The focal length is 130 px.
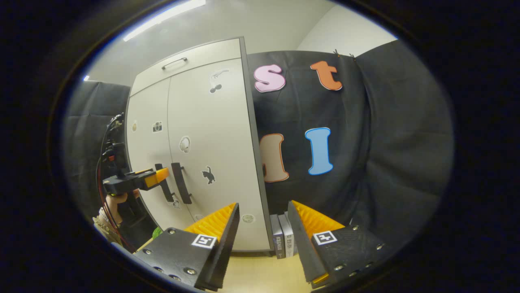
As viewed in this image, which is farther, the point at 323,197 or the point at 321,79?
the point at 323,197

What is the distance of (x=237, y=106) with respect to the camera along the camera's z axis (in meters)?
0.324

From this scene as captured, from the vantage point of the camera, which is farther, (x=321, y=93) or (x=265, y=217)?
(x=321, y=93)

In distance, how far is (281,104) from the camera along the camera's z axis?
0.696 metres

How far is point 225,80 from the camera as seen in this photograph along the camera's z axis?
315 mm

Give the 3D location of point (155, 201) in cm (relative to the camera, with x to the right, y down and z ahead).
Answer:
(-40.0, 22.2, 33.9)

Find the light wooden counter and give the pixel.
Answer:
(260, 276)

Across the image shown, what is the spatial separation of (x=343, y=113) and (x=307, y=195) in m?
0.610

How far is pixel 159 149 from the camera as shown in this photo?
321 mm

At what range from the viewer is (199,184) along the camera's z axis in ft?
1.102

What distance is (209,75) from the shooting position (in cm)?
31.0

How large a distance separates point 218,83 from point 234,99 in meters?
0.078

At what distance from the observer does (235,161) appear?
13.18 inches

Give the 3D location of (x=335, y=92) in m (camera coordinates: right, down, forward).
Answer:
(0.444, -0.392, 0.624)

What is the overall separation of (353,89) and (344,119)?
0.274 meters

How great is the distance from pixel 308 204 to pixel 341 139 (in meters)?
0.513

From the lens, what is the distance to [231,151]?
1.090 ft

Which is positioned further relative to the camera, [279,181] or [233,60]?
[279,181]
